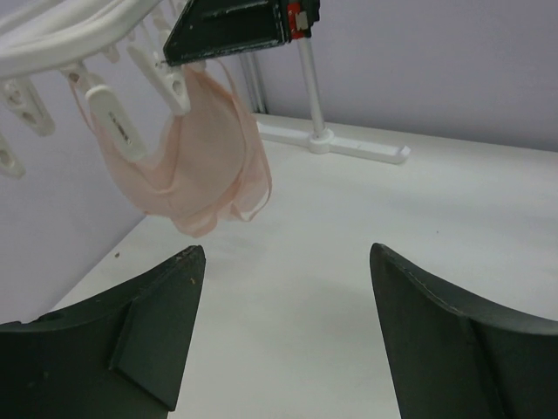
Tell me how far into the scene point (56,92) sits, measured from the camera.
0.499 metres
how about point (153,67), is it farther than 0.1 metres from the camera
Yes
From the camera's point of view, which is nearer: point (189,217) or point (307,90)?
Point (189,217)
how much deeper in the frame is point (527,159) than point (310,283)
0.100 metres
